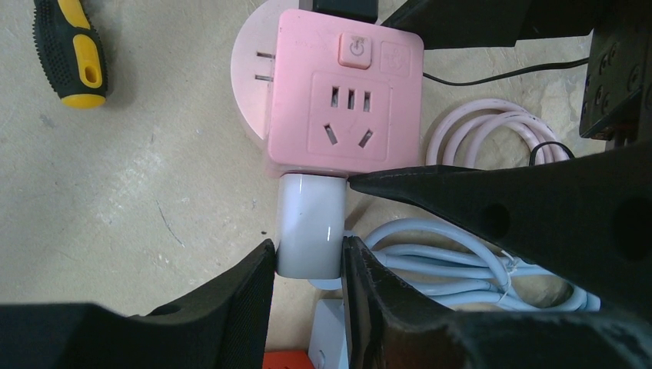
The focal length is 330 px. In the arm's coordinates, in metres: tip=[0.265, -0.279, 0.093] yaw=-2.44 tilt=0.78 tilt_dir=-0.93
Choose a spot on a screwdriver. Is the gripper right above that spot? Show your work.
Screwdriver: at (66, 38)
Where the gripper would land: (313, 241)
Gap right in the image: about -0.131 m
Gap up in the image: about 0.100 m
Image right, in the arm's axes = (cos(yaw), sin(yaw)) = (cos(-2.44), sin(-2.44)) = (-0.764, -0.645)
Image up, in the arm's axes = (-sin(yaw), cos(yaw)) = (0.645, -0.764)
Move = gap right * image right + gap up * image up = -0.131 * (-0.764, -0.645) + 0.100 * (0.645, -0.764) = (0.165, 0.008) m
Target = tip + move = (0.265, -0.279) + (0.165, 0.008) = (0.430, -0.271) m
Length of the move = sqrt(0.165^2 + 0.008^2) = 0.165 m
Lined up (within 0.02 m)? 0.165 >= 0.02, so no
